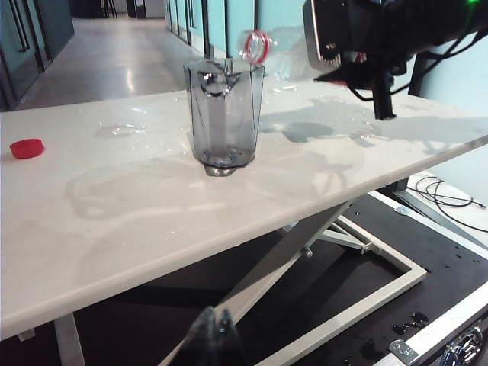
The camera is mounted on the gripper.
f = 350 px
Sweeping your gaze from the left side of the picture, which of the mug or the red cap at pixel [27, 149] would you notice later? The mug
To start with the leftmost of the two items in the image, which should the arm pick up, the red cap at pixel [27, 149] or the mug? The red cap
